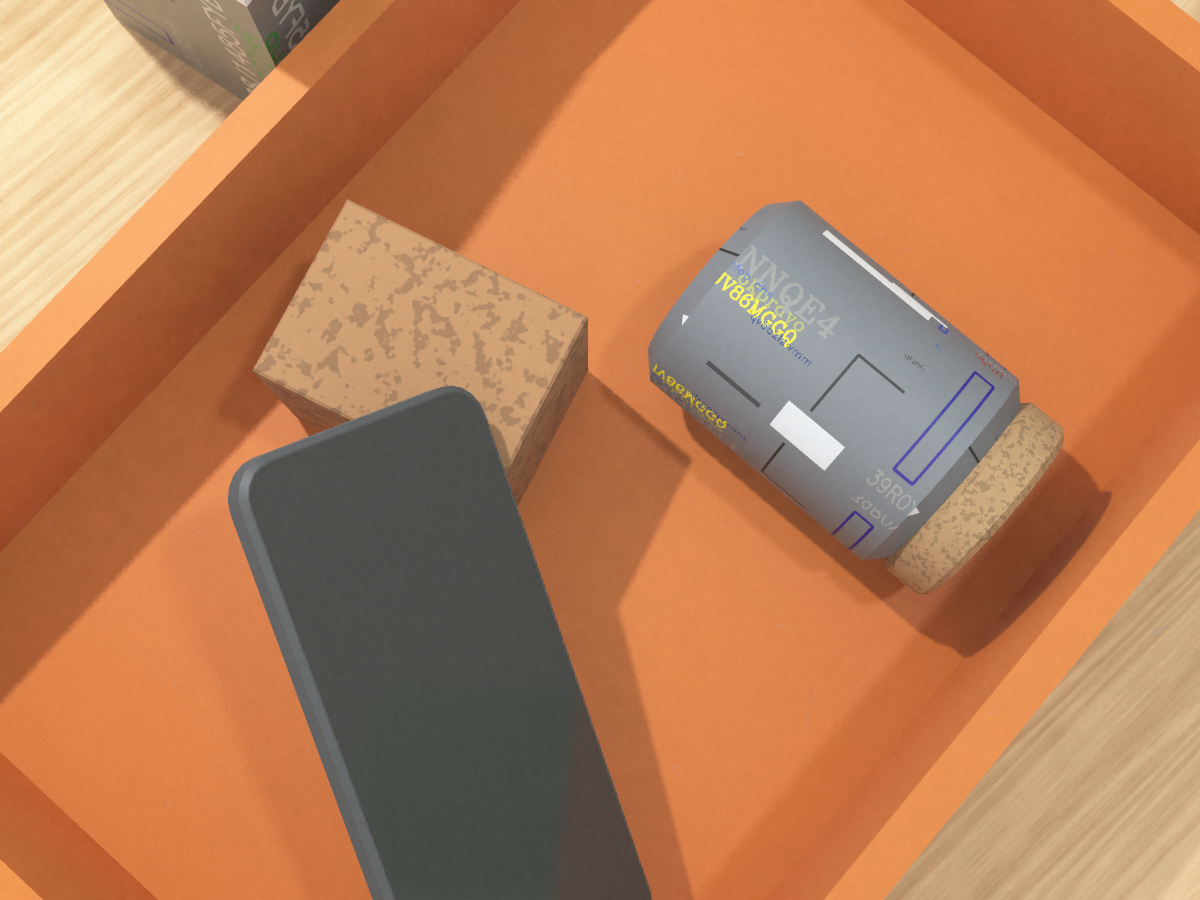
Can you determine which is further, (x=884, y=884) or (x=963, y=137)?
(x=963, y=137)

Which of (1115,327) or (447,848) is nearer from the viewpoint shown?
(447,848)

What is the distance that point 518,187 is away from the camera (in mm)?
490

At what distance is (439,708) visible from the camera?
1.240 feet

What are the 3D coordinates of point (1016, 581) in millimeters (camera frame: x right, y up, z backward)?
(125, -39, -470)

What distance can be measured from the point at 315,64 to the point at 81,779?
21.7 centimetres

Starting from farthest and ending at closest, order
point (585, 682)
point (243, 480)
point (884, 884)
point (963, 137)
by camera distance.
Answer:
point (963, 137)
point (585, 682)
point (884, 884)
point (243, 480)

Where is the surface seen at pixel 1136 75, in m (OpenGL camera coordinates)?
(0.152, 0.106, -0.444)

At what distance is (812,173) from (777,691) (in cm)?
16.1

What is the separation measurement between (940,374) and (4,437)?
0.817 ft

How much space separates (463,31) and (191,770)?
236 mm

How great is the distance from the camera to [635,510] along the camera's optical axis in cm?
47.3

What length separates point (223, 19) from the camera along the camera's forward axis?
423mm

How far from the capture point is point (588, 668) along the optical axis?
46.4 cm

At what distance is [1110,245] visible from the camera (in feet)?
1.600

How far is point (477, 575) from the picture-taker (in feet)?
1.282

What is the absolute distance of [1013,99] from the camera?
1.627 ft
